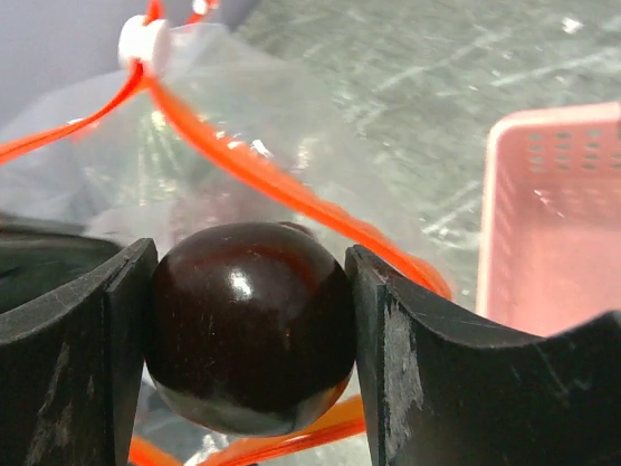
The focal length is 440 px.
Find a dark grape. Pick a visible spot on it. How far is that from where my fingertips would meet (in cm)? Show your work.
Where the fingertips would meet: at (262, 248), depth ≈ 14.9 cm
Dark grape: at (242, 308), depth ≈ 11.2 cm
Forward = object depth − fingertip depth = 11.2 − 14.9 = -3.7 cm
Right of the fingertips ≈ -0.4 cm
Down from the fingertips ≈ 1.1 cm
Straight-line distance = √(forward² + right² + down²) = √((-3.7)² + (-0.4)² + 1.1²) = 3.9 cm
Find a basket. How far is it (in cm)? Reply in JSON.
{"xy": [554, 215], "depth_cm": 30.6}
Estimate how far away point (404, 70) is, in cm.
40.8
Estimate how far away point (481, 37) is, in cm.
37.7
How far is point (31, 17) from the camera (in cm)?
45.4
